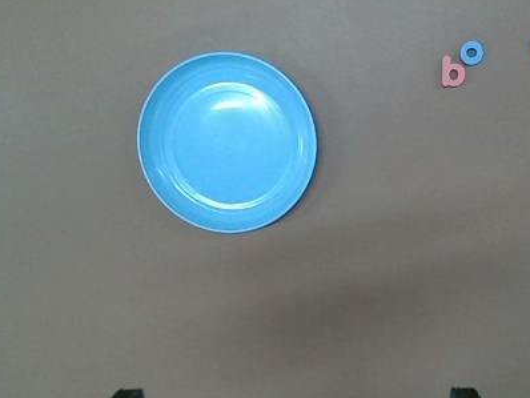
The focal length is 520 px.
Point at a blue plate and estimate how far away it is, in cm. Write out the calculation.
Position in the image: (229, 144)
Edge pixels: (227, 52), (227, 233)
Apparent span = 233 − 52 = 181 px
True span ≈ 20.0 cm
Depth = focal length × true span ÷ apparent span = 520 × 20.0 ÷ 181 = 57.5 cm
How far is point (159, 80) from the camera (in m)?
0.578
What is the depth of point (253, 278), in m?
0.617
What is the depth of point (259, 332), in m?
0.629
